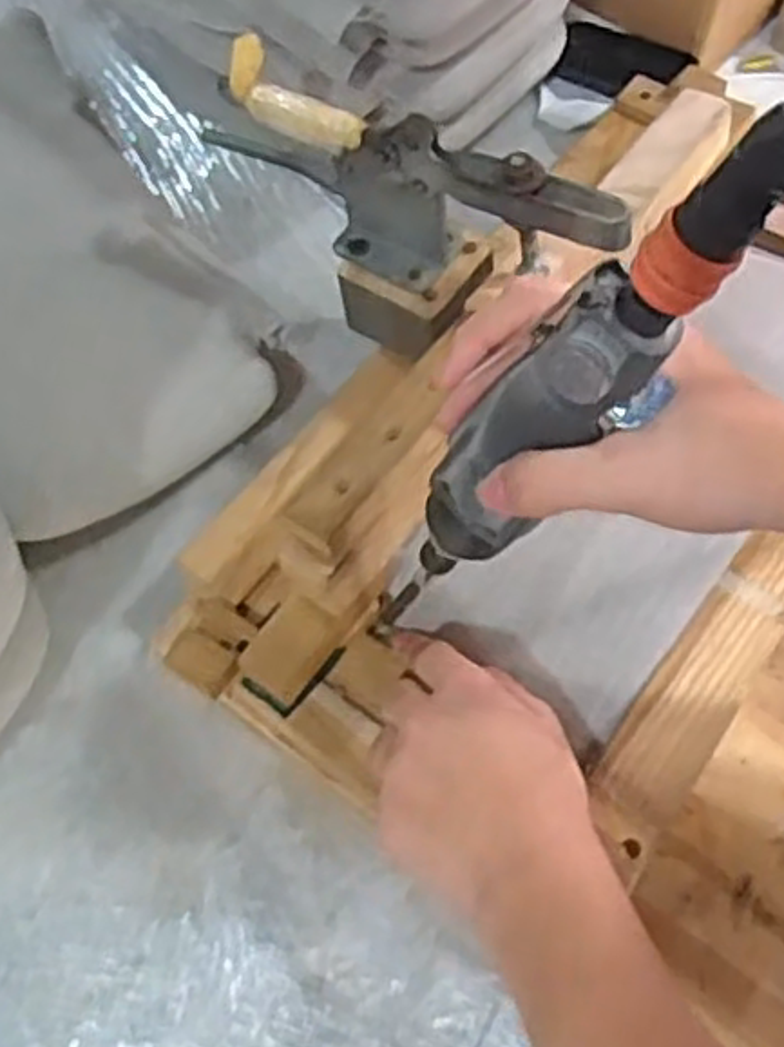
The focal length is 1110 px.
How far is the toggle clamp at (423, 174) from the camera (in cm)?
62.4
